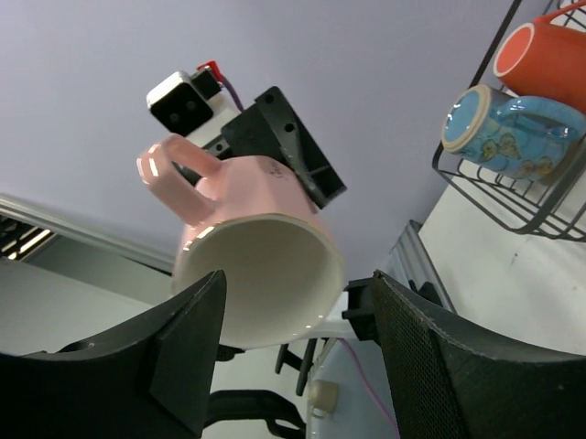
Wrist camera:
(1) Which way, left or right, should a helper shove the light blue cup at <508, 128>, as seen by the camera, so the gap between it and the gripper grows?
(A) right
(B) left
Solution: (A) right
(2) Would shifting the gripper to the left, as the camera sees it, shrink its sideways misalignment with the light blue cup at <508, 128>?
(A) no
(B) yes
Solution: (A) no
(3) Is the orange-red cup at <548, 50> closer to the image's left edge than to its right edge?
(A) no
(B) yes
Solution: (A) no
